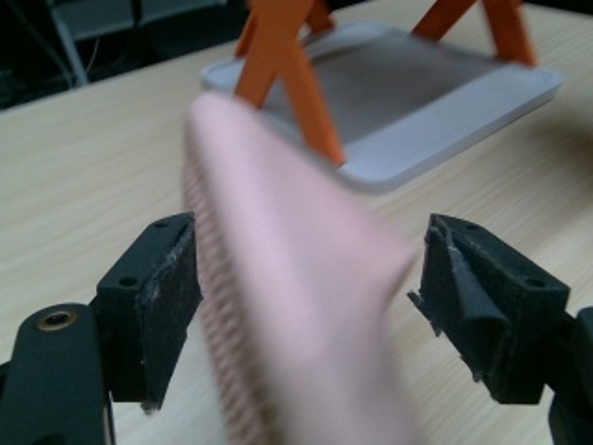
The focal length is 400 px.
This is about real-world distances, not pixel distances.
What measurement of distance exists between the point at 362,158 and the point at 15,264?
240 millimetres

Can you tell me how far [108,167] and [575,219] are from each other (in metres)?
0.33

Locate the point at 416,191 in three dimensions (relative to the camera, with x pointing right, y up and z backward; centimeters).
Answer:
(8.1, 2.1, -27.9)

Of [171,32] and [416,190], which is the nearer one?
[416,190]

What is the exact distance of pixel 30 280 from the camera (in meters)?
0.23

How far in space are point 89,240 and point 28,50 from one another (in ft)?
6.83

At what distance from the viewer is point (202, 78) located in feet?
1.34

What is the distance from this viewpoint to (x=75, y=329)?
63mm

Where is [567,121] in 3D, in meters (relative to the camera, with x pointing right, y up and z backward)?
(0.221, 0.082, -0.336)

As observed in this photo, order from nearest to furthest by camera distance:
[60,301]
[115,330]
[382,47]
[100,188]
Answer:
[115,330] → [60,301] → [100,188] → [382,47]

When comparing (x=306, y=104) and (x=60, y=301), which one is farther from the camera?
(x=306, y=104)

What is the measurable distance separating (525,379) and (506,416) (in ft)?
0.39

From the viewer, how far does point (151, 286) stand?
0.07m

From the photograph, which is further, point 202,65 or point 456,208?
point 202,65

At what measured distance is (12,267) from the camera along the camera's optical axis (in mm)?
241

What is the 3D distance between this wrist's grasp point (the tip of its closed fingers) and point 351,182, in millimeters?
170

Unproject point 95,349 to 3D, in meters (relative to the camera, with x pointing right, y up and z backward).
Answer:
(-0.030, -0.019, -0.059)

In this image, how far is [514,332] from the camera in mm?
72

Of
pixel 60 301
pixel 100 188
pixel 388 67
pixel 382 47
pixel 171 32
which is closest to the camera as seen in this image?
pixel 60 301

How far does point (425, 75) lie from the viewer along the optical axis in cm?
38.9

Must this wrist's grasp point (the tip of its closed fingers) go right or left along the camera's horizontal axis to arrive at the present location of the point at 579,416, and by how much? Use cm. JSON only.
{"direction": "right", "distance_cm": 4.0}

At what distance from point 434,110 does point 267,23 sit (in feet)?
0.51

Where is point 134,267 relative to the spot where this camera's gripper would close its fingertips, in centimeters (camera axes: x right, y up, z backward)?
(-3.5, -0.1, 4.0)

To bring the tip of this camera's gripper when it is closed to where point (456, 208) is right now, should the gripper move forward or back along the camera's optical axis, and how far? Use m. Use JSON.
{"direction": "forward", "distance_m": 0.151}

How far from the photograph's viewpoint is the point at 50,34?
1766 millimetres

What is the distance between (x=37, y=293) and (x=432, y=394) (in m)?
0.22

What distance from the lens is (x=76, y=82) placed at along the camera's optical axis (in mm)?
1842
